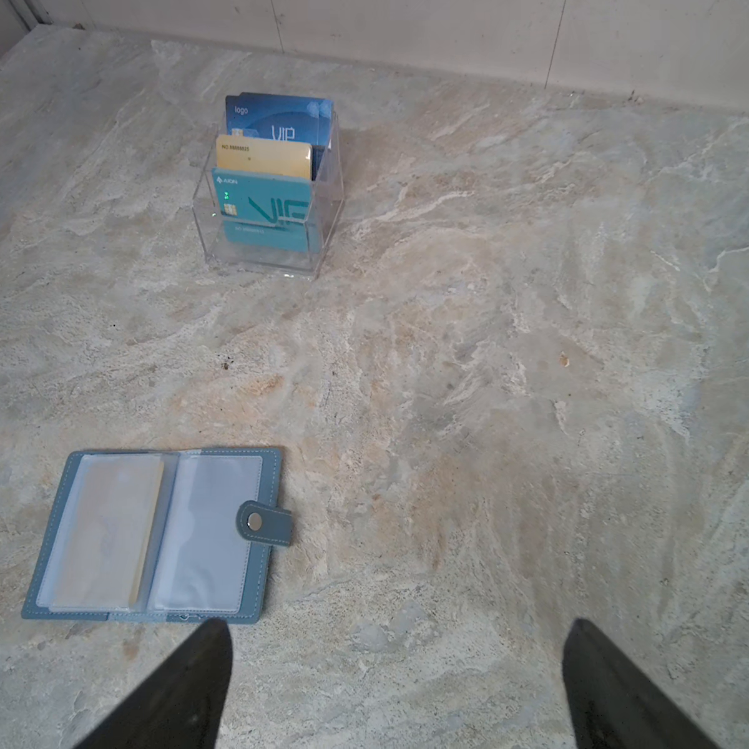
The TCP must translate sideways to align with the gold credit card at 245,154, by 12 cm left.
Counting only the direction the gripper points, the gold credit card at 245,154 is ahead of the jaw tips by 35 cm.
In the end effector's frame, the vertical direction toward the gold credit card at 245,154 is up.
